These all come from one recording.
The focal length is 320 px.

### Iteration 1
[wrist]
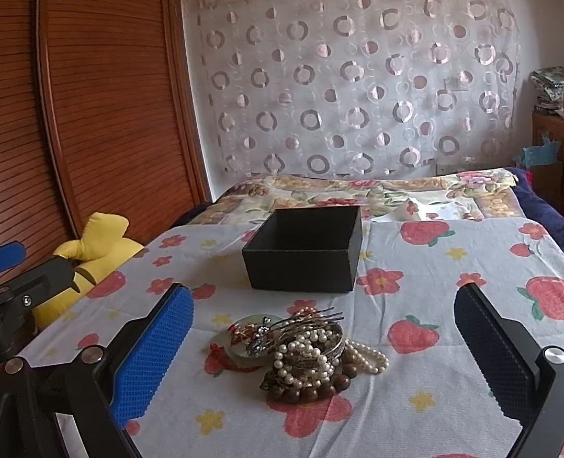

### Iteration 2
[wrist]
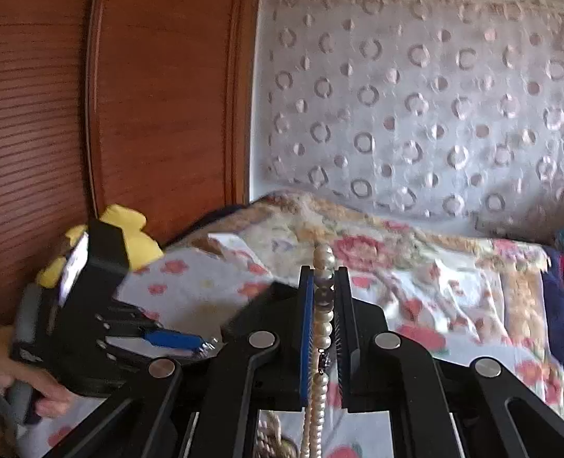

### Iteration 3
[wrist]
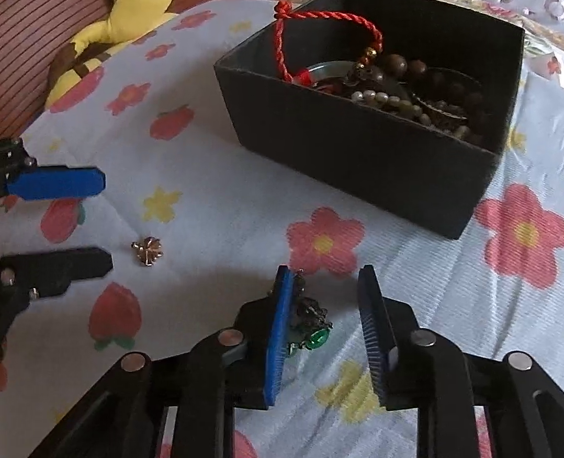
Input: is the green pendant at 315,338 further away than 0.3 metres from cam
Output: no
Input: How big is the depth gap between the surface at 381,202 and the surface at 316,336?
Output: It's 0.022 metres deeper.
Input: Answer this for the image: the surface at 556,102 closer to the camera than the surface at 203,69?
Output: yes
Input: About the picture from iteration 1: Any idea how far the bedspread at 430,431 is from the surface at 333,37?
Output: Estimated: 2.213 metres.
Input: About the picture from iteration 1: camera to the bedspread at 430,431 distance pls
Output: It's roughly 0.184 metres from the lens.
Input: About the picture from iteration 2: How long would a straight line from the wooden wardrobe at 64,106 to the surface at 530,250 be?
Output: Close to 1.804 metres.
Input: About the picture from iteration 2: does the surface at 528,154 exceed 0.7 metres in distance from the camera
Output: yes
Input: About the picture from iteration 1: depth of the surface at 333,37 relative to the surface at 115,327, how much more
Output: My estimate is 1.494 metres.
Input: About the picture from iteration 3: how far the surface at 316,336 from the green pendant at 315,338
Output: 0.001 metres or so.
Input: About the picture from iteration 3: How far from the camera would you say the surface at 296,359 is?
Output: Maybe 0.119 metres.
